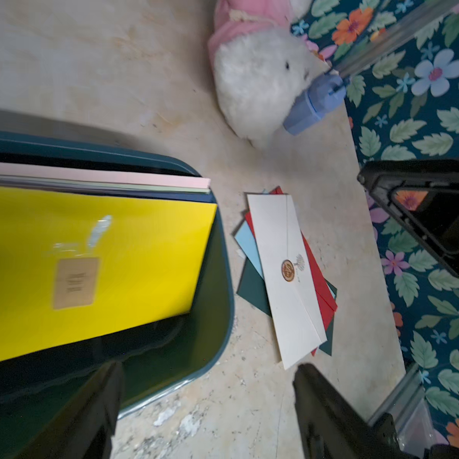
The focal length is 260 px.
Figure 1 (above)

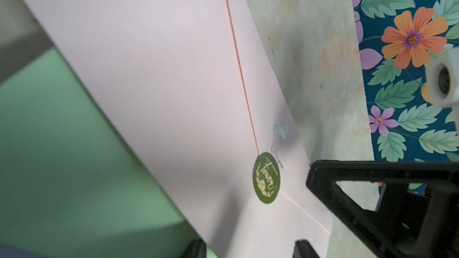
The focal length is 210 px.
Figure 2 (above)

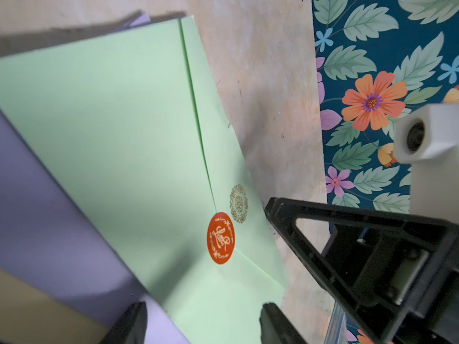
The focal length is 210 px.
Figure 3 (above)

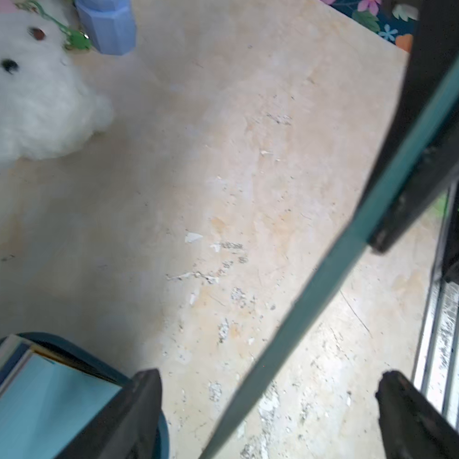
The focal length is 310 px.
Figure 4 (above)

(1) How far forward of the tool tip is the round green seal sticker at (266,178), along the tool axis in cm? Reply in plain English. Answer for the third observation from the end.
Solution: Counting only the direction the gripper points, the round green seal sticker at (266,178) is ahead of the jaw tips by 5.3 centimeters.
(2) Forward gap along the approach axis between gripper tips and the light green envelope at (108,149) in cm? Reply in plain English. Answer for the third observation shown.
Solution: Ignoring sideways offset, the light green envelope at (108,149) is ahead of the fingertips along the gripper's pointing direction by 2.6 centimeters.
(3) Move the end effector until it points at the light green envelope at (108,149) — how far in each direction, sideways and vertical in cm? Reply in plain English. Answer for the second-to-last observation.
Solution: To line the gripper up with the light green envelope at (108,149), it should move 4.1 centimeters to the left and 6.3 centimeters up.
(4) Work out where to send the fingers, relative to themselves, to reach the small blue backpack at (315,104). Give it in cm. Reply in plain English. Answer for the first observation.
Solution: For the jaws to reach the small blue backpack at (315,104), they need to travel 16.7 centimeters to the right, 7.2 centimeters up and 39.8 centimeters forward.
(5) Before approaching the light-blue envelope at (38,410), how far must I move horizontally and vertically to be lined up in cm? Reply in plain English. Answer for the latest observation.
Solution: For a straight-on approach to the light-blue envelope at (38,410), shift the end effector 16.0 centimeters to the left and 12.0 centimeters down.
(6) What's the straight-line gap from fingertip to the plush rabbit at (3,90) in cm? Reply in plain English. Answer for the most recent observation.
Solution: The separation between the fingertips and the plush rabbit at (3,90) measures 32.0 centimeters.
